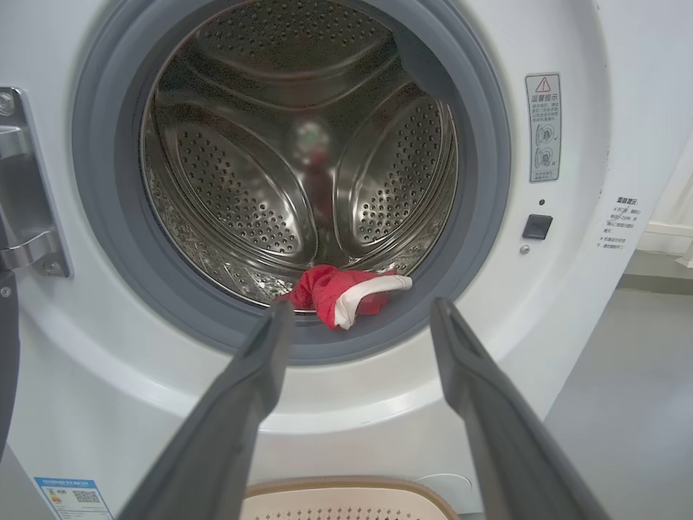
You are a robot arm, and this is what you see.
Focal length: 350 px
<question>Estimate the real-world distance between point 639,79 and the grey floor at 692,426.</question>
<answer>~0.879 metres</answer>
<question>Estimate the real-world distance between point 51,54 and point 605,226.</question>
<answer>~0.426 metres</answer>
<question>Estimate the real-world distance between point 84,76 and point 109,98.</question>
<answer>~0.018 metres</answer>
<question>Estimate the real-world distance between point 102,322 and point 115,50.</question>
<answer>~0.219 metres</answer>
